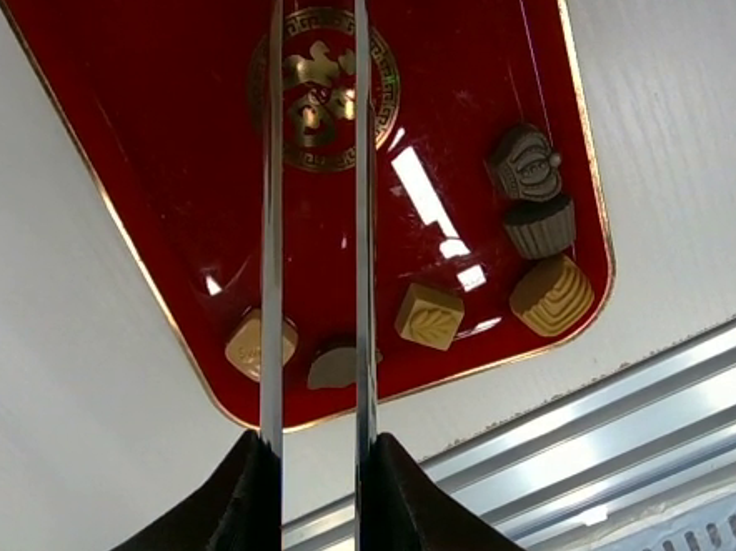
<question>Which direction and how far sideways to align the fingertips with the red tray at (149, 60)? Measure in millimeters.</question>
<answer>60 millimeters left</answer>
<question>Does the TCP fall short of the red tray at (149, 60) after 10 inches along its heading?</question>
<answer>nope</answer>
